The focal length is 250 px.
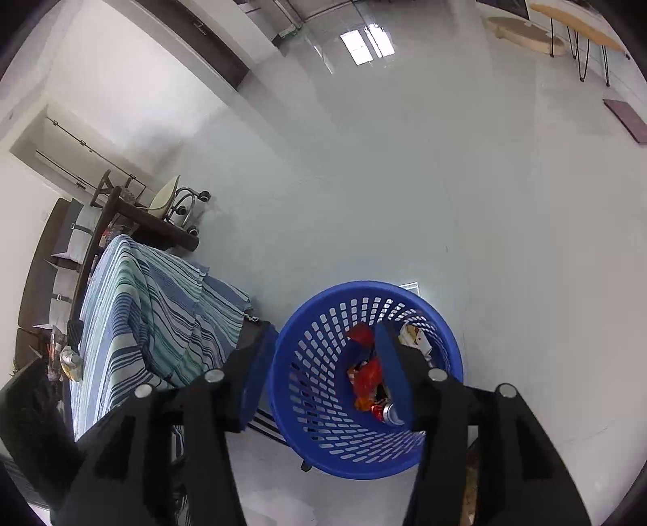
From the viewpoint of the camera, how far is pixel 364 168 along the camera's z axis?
73.1cm

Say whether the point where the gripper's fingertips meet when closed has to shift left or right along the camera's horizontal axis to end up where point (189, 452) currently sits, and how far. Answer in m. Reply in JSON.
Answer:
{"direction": "left", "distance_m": 0.034}

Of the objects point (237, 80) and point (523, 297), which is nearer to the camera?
point (523, 297)

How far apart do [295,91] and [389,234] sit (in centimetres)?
132.3

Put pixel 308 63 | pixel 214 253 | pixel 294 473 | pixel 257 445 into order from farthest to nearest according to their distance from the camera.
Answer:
1. pixel 308 63
2. pixel 214 253
3. pixel 257 445
4. pixel 294 473

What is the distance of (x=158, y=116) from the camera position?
5.797ft

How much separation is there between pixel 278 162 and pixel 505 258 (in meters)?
0.920

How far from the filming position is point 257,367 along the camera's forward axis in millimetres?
91

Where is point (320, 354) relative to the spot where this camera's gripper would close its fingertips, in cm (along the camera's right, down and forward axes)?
(-0.7, 10.9, 27.8)

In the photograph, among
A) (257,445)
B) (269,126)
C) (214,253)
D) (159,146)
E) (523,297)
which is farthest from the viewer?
(159,146)

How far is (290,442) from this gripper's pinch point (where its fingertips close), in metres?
0.234

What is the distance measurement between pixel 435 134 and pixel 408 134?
9.3cm

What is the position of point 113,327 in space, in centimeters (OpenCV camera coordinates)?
(-22.6, 6.3, 19.0)

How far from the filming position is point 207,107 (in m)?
1.835

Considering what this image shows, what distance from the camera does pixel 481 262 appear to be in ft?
1.511

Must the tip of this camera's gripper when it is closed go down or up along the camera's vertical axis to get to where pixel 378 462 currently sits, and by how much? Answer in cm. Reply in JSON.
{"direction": "down", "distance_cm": 20.3}

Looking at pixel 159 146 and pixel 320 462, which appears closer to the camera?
pixel 320 462

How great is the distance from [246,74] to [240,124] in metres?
1.764

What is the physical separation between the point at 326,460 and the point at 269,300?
51.3 cm

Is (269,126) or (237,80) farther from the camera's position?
(237,80)

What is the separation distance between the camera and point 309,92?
1202mm

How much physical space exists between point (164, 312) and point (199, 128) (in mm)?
2549

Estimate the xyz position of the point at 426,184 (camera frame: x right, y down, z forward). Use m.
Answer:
(0.276, -0.226, 0.601)

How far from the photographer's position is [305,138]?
0.977 metres

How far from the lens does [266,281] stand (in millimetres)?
742

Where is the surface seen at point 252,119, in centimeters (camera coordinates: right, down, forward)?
(-47.9, -100.8, 141.4)

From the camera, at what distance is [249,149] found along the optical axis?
3.972ft
